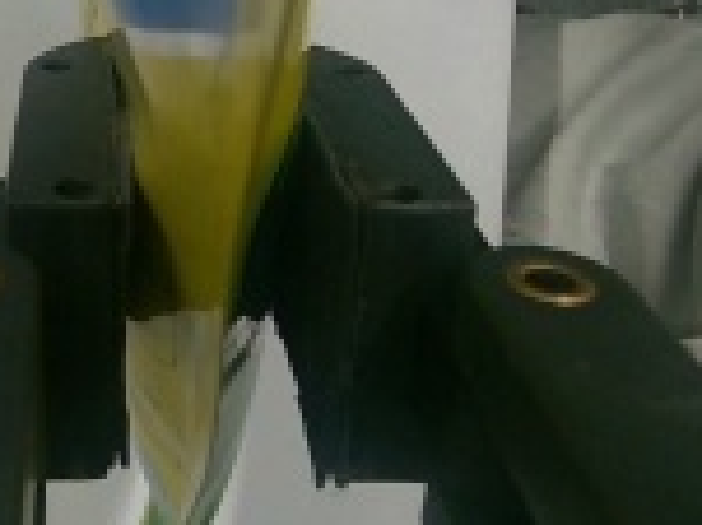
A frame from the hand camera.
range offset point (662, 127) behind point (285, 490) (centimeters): 15
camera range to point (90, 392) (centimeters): 8
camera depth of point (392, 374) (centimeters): 8
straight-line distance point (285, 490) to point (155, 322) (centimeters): 10
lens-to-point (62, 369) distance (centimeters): 8
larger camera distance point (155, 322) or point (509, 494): point (155, 322)
